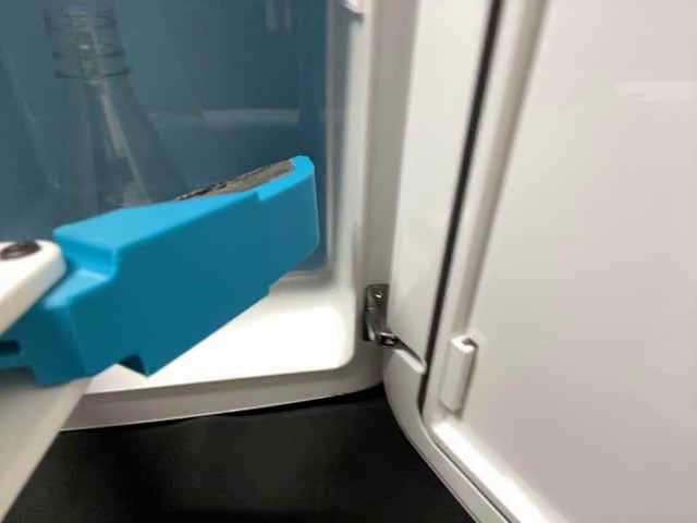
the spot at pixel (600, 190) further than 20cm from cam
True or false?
False.
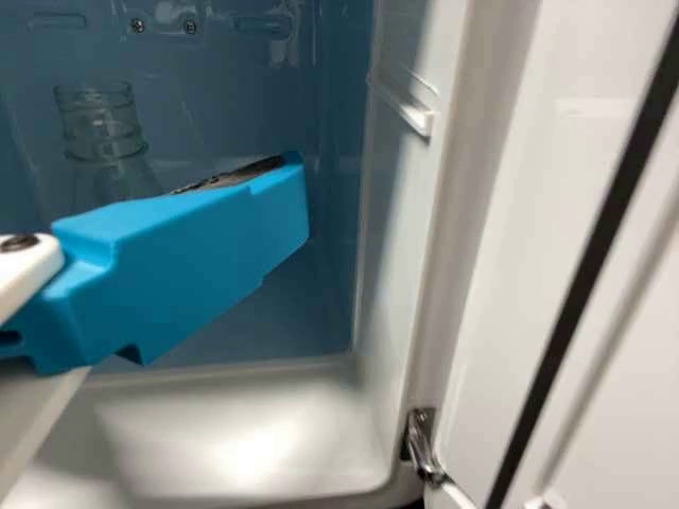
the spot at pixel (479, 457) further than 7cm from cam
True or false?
True.
